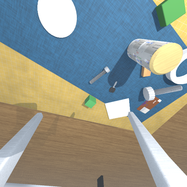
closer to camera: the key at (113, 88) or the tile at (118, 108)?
The key
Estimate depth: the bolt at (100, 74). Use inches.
~11.6 in
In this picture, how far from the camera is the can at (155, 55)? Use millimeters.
~151 mm
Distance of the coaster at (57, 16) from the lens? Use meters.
~0.223 m
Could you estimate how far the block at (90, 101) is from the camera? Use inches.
~13.2 in
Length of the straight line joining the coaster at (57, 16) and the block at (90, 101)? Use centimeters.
~25.4 cm
